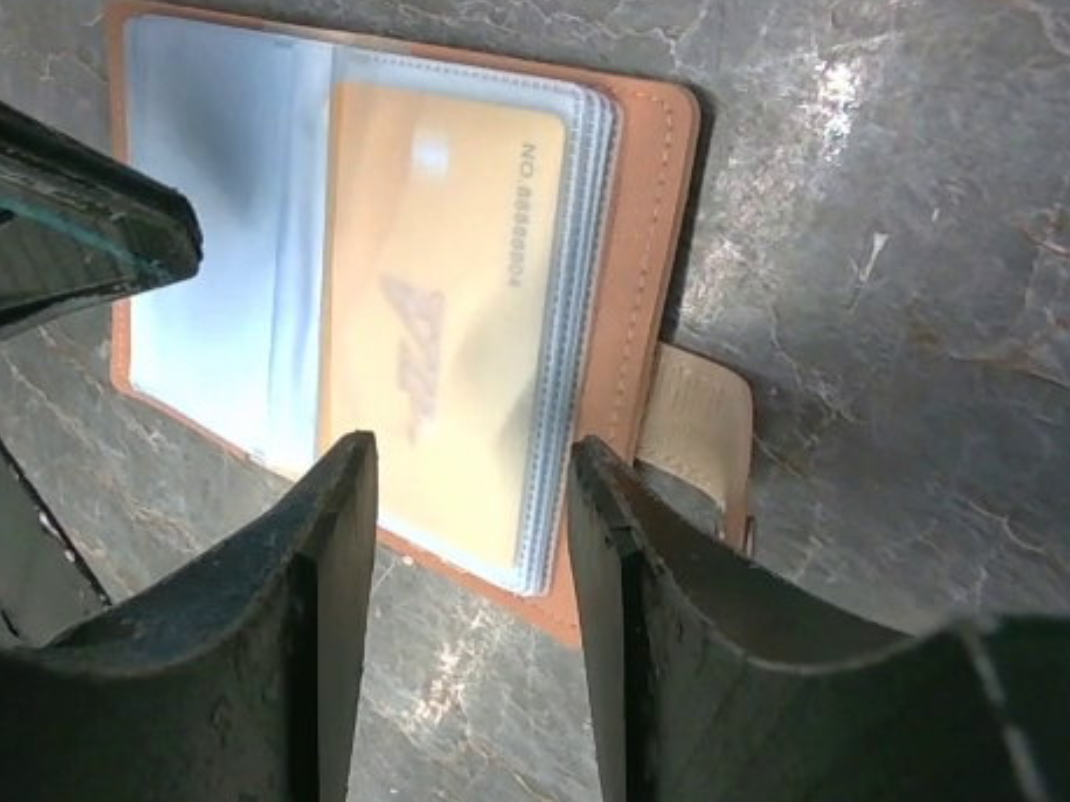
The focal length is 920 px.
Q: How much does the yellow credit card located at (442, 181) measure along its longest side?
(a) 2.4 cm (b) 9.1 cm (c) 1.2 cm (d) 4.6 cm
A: b
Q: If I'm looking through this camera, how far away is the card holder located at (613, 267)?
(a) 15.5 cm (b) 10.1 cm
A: a
